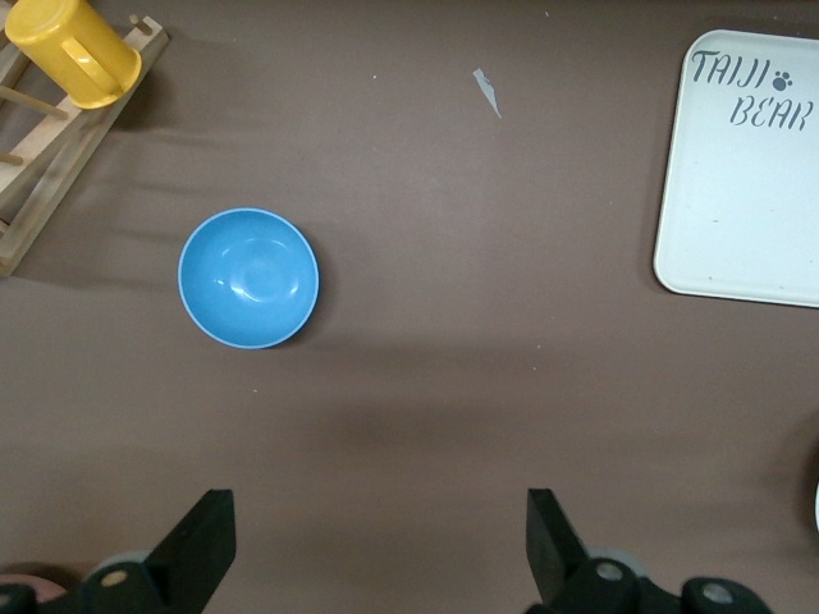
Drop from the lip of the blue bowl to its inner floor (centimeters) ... 3.9
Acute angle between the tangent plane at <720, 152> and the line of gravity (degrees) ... 89
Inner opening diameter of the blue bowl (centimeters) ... 12.3
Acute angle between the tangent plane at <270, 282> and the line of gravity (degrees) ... 88
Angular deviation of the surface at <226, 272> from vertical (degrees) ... 59
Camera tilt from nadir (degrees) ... 6
